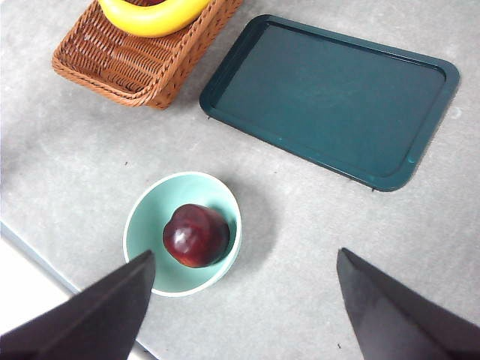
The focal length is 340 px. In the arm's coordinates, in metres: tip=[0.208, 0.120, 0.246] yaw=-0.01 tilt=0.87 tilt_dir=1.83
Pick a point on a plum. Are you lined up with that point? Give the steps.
Plum: at (196, 235)
Spot straight below the gripper: (318, 312)
Offset right in the picture ≈ -0.097 m
Offset up in the picture ≈ 0.062 m
Picture right, in the arm's axes = (cos(yaw), sin(yaw)) = (cos(-0.01), sin(-0.01)) = (1.000, -0.010)
Picture up, in the arm's axes = (-sin(yaw), cos(yaw)) = (0.010, 1.000)
Move = offset right * picture right + offset up * picture up = -0.097 * (1.000, -0.010) + 0.062 * (0.010, 1.000) = (-0.096, 0.063) m
New position = tip + move = (0.208, 0.120) + (-0.096, 0.063) = (0.112, 0.183) m
Distance to move = sqrt((-0.096)^2 + 0.063^2) = 0.115 m
Lined up (within 0.02 m)? 0.115 >= 0.02, so no
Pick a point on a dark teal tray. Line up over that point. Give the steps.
Dark teal tray: at (331, 97)
Spot straight below the gripper: (318, 312)
Offset right in the picture ≈ 0.038 m
Offset up in the picture ≈ 0.227 m
Picture right, in the arm's axes = (cos(yaw), sin(yaw)) = (cos(-0.01), sin(-0.01)) = (1.000, -0.010)
Picture up, in the arm's axes = (-sin(yaw), cos(yaw)) = (0.010, 1.000)
Move = offset right * picture right + offset up * picture up = 0.038 * (1.000, -0.010) + 0.227 * (0.010, 1.000) = (0.040, 0.227) m
New position = tip + move = (0.208, 0.120) + (0.040, 0.227) = (0.248, 0.347) m
Distance to move = sqrt(0.040^2 + 0.227^2) = 0.230 m
Lined up before moving (within 0.02 m)? 0.230 >= 0.02, so no
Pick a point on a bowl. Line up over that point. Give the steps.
Bowl: at (142, 224)
Spot straight below the gripper: (318, 312)
Offset right in the picture ≈ -0.161 m
Offset up in the picture ≈ 0.081 m
Picture right, in the arm's axes = (cos(yaw), sin(yaw)) = (cos(-0.01), sin(-0.01)) = (1.000, -0.010)
Picture up, in the arm's axes = (-sin(yaw), cos(yaw)) = (0.010, 1.000)
Move = offset right * picture right + offset up * picture up = -0.161 * (1.000, -0.010) + 0.081 * (0.010, 1.000) = (-0.160, 0.083) m
New position = tip + move = (0.208, 0.120) + (-0.160, 0.083) = (0.048, 0.203) m
Distance to move = sqrt((-0.160)^2 + 0.083^2) = 0.180 m
Lined up before moving (within 0.02 m)? 0.180 >= 0.02, so no
